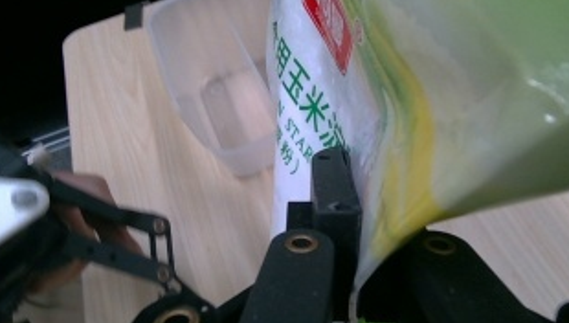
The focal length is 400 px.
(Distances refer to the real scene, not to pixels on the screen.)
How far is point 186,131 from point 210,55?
7.7 cm

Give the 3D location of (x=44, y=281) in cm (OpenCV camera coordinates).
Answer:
(-10.7, 5.4, 18.6)

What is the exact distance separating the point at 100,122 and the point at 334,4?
0.355 metres

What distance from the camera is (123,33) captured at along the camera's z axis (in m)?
0.470

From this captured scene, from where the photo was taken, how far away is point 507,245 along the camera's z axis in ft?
0.899

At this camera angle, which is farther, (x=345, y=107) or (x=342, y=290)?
(x=345, y=107)

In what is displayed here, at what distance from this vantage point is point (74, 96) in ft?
1.396

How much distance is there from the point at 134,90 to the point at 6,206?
0.902 feet

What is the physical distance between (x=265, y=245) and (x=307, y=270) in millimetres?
245

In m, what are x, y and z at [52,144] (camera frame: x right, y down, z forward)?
(-0.706, -0.054, 1.248)

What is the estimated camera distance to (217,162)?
13.91 inches

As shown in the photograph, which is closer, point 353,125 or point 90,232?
point 353,125

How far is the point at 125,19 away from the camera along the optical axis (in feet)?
1.580

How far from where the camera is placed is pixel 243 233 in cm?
31.3

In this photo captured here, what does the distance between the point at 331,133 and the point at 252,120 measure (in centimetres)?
26.2

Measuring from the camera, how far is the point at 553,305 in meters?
0.249

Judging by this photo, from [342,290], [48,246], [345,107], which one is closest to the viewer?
[342,290]

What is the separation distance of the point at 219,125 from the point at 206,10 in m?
0.103

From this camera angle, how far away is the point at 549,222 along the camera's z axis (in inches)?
10.90

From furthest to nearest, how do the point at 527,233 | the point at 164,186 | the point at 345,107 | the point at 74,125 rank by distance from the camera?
the point at 74,125, the point at 164,186, the point at 527,233, the point at 345,107

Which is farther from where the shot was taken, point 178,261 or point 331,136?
point 178,261

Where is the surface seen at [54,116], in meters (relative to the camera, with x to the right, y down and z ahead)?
(-0.661, -0.131, 1.176)

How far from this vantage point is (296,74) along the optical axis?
5.08 inches
